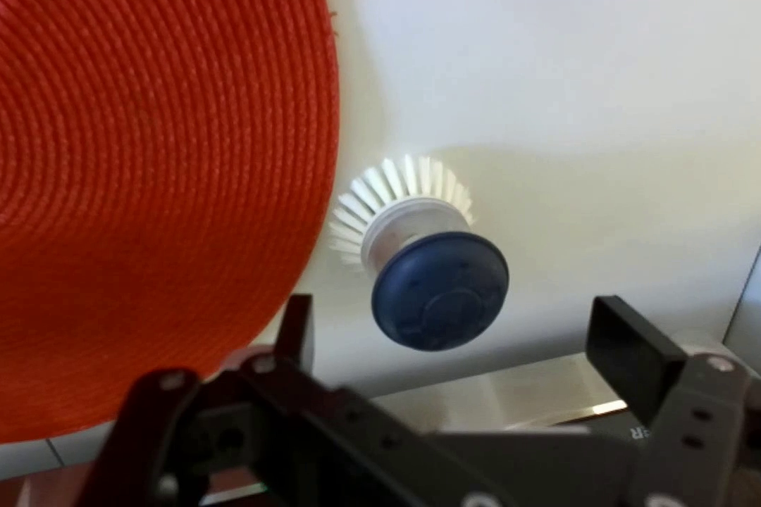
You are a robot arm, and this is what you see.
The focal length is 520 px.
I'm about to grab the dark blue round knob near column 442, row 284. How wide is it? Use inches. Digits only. 2.2
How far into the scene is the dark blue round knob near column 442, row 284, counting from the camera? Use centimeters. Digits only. 19.8
